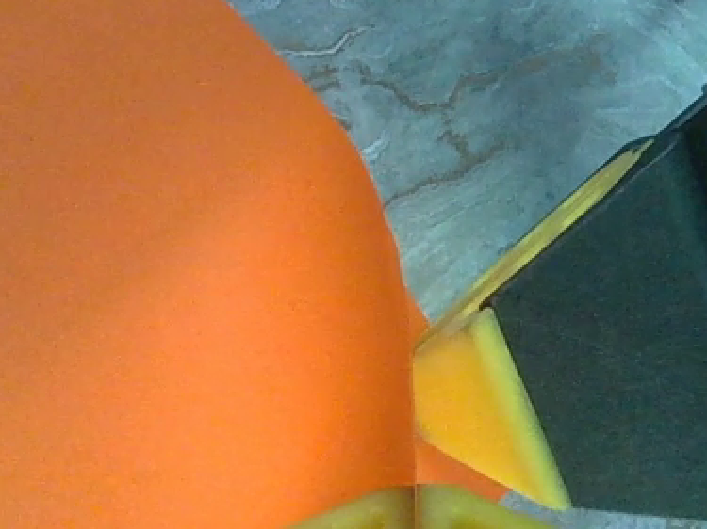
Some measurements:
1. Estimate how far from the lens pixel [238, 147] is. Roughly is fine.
0.14 m
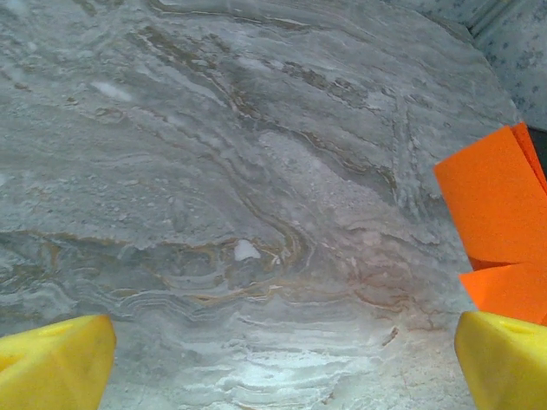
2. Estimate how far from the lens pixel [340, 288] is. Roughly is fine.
0.30 m
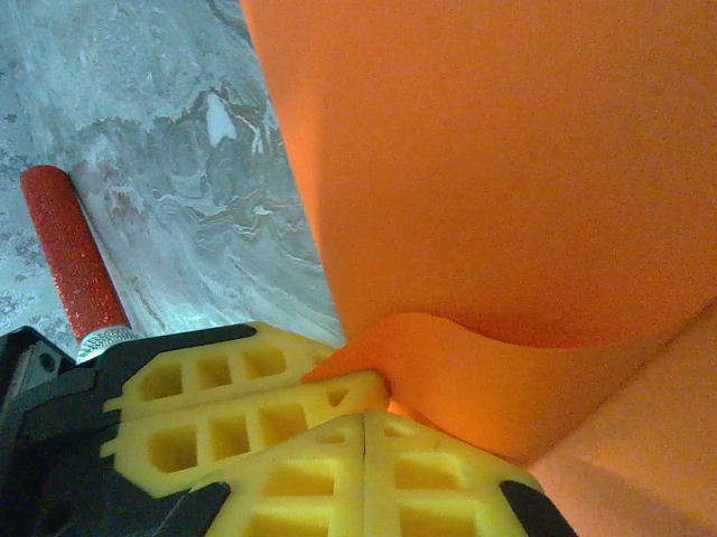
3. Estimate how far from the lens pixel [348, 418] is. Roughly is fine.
0.09 m
